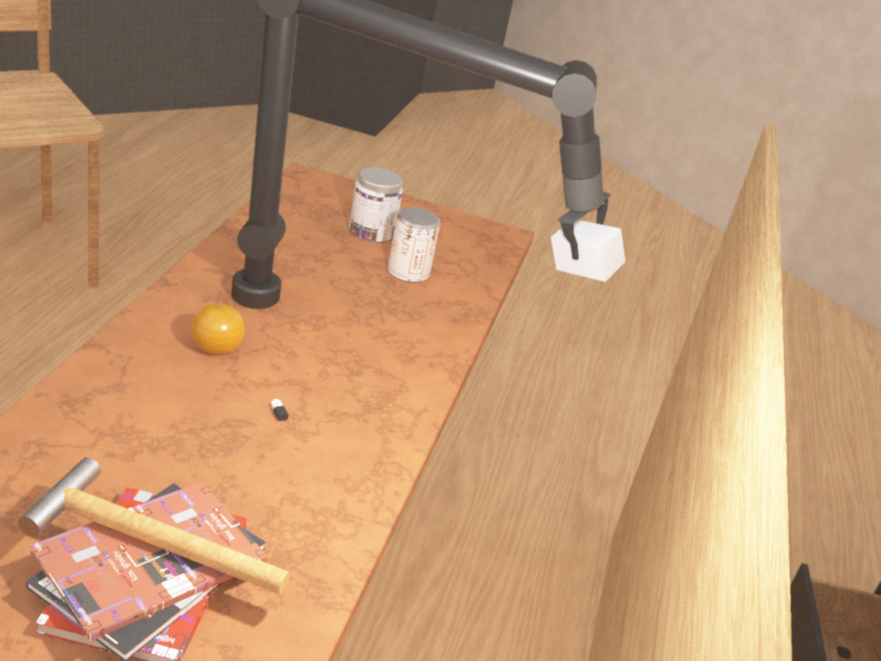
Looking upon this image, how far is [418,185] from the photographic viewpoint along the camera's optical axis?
373.4cm

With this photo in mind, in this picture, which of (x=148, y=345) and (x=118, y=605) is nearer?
(x=118, y=605)

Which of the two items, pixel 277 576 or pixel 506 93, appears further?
pixel 506 93

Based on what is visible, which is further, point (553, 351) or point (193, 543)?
point (553, 351)

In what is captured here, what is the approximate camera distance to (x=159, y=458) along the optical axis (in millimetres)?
1276

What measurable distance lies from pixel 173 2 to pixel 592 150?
8.940ft

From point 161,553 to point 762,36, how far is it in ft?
10.314

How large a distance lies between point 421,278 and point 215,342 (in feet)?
1.432

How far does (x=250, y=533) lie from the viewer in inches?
45.69

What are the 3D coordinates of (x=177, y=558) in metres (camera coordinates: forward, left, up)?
(1.097, 0.280, -0.243)

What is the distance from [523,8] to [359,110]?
103.4cm

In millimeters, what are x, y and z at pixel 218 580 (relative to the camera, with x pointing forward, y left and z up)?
(1088, 234, -264)

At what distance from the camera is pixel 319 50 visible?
12.909 ft

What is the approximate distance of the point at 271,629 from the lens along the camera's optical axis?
3.565 ft

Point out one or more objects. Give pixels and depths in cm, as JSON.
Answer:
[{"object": "can", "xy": [413, 244], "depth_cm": 171.5}, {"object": "plug", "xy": [279, 410], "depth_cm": 137.9}]

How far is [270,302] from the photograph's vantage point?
1.601m

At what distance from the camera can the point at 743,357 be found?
1250 millimetres

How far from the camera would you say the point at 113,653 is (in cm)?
100.7
